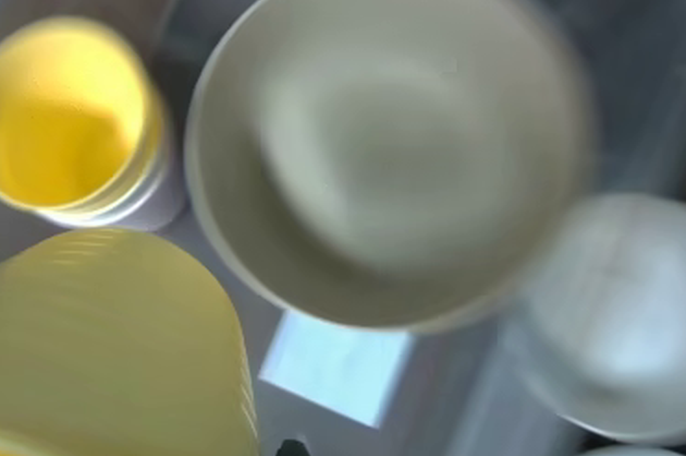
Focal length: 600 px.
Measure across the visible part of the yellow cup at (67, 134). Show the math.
Physical size ≈ 8.4 cm
Opposite edges: (16, 32), (107, 213)
Size in the image = √((107 - 16)² + (213 - 32)²) = 203 px
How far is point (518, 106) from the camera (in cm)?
26.1
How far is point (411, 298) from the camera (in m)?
0.285
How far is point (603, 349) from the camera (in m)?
0.332
